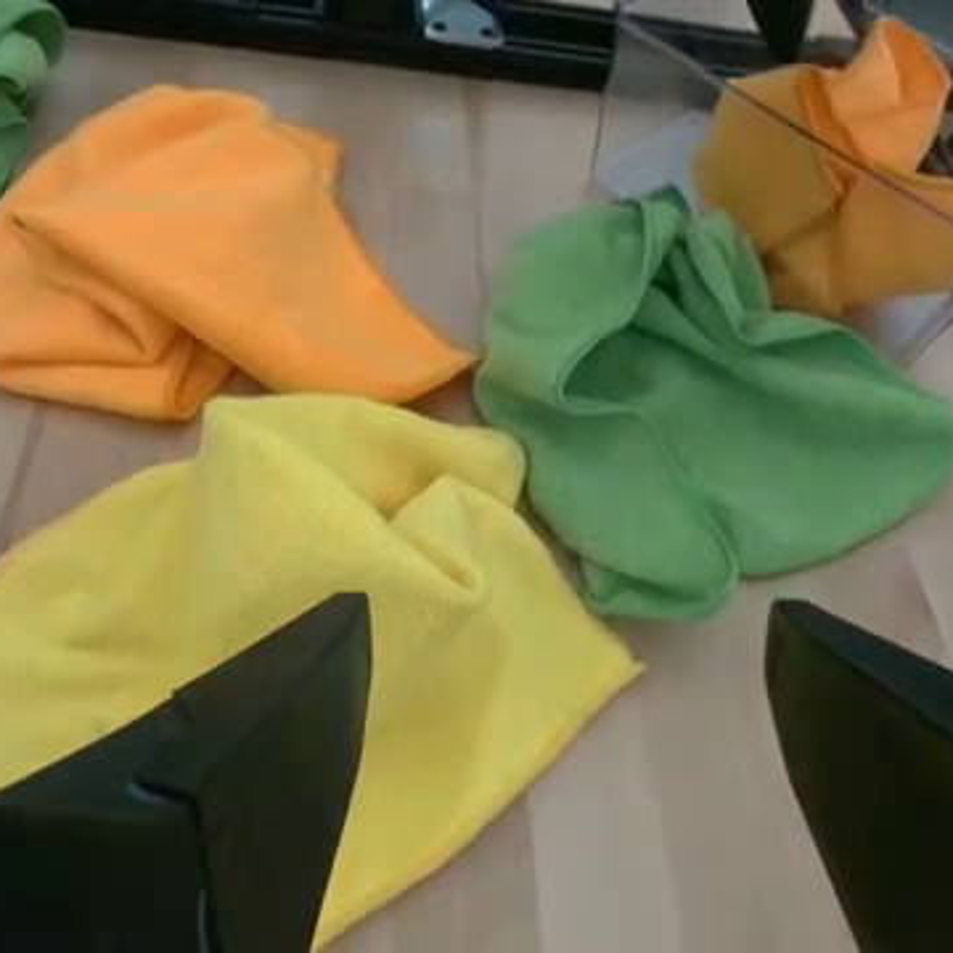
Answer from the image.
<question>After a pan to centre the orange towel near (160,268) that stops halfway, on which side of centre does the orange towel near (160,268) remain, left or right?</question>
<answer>left</answer>
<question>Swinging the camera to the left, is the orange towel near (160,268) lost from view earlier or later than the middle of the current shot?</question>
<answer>later</answer>
